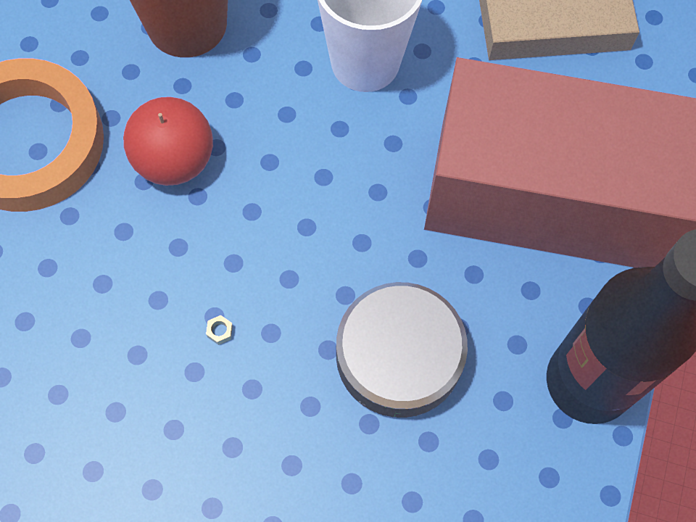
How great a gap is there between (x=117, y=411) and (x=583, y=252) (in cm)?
33.3

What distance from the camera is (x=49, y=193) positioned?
730 millimetres

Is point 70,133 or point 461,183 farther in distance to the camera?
point 70,133

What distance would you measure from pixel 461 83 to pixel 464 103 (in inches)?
0.58

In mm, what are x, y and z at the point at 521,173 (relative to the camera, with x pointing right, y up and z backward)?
(108, 55, -659)

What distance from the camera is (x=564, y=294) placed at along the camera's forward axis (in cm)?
72.9

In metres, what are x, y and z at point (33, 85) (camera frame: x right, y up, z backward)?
(-0.227, 0.127, -0.761)

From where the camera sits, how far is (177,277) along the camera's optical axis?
0.728m

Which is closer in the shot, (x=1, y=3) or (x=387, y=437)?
(x=387, y=437)

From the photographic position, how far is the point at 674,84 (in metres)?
0.788

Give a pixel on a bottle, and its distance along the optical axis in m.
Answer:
(628, 338), 0.557 m

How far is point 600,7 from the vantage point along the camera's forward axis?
2.559ft

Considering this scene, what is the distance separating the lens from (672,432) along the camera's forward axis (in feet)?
4.964

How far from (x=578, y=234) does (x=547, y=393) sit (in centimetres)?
10.8

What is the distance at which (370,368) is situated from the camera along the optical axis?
0.672 m

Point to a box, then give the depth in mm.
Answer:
[564, 164], 662 mm

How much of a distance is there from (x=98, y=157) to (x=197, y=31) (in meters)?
0.115

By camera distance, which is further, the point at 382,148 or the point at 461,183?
the point at 382,148

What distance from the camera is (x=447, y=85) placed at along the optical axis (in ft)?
2.574
